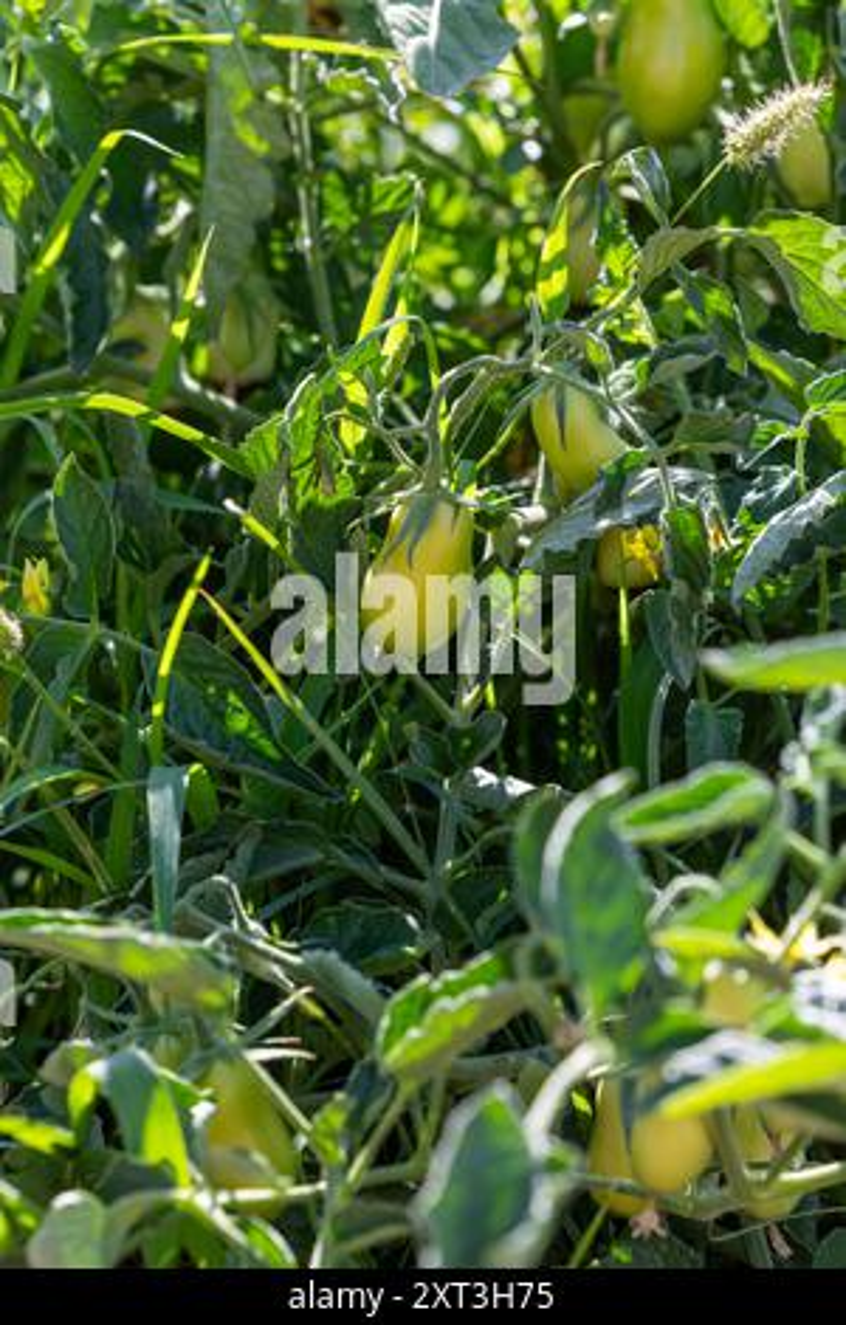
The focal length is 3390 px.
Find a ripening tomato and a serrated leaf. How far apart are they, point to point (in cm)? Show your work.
Ripening tomato: pixel (421, 576), depth ≈ 115.0 cm
Serrated leaf: pixel (596, 897), depth ≈ 89.4 cm
Offset across the image ≈ 10.2 cm
Depth offset = 115.0 - 89.4 = 25.6 cm
Distance = sqrt(offset across the image^2 + depth offset^2) = sqrt(10.2^2 + 25.6^2) = 27.6 cm
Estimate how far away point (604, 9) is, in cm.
147.6
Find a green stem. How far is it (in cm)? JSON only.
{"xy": [311, 204], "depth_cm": 147.5}
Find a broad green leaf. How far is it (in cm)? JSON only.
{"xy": [238, 164], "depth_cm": 142.4}
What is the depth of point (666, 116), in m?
1.40
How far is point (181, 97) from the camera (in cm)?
152.2
